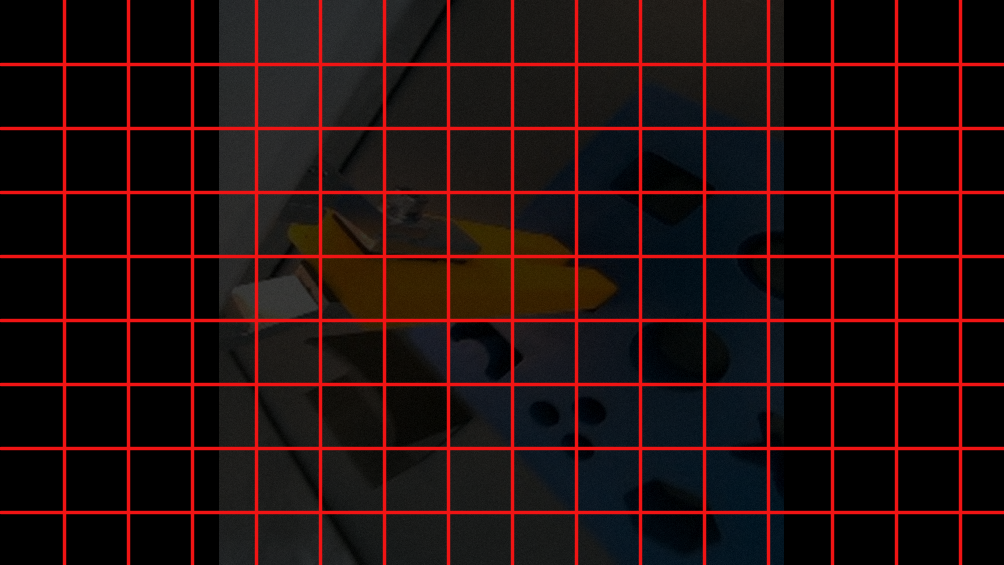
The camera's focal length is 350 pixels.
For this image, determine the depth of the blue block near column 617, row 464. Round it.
22 centimeters
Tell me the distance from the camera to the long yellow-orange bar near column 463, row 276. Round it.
13 centimeters
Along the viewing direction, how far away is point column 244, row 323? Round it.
11 centimeters
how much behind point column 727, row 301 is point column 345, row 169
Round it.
21 centimeters
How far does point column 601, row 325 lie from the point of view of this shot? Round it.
22 centimeters
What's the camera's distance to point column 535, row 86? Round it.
29 centimeters
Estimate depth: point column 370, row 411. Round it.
38 centimeters
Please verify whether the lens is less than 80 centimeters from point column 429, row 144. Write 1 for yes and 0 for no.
1
